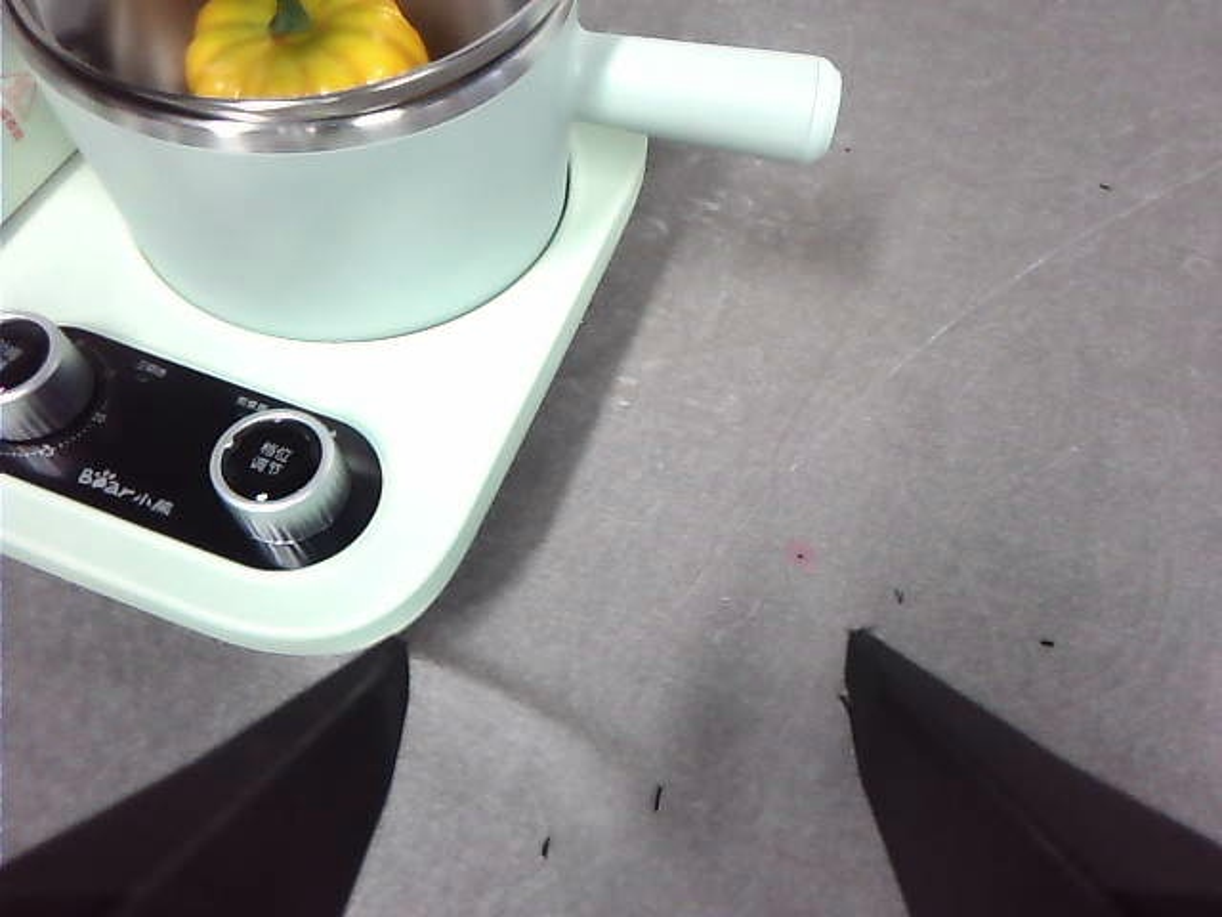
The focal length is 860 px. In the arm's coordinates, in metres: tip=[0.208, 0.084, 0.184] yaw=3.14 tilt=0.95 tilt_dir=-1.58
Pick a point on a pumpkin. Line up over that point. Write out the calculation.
Pumpkin: pixel (304, 41)
Spot straight below the gripper: (618, 855)
Offset right in the image ≈ -0.102 m
Offset up in the image ≈ 0.215 m
Image right, in the arm's axes = (cos(yaw), sin(yaw)) = (cos(3.14), sin(3.14)) = (-1.000, 0.002)
Image up, in the arm's axes = (-sin(yaw), cos(yaw)) = (-0.002, -1.000)
Move = offset right × image right + offset up × image up = -0.102 × (-1.000, 0.002) + 0.215 × (-0.002, -1.000) = (0.102, -0.215) m
Goal = tip + move = (0.208, 0.084) + (0.102, -0.215) = (0.310, -0.131) m
Distance to move = √(0.102² + (-0.215)²) = 0.238 m
Already lined up (within 0.02 m)? 0.238 ≥ 0.02, so no
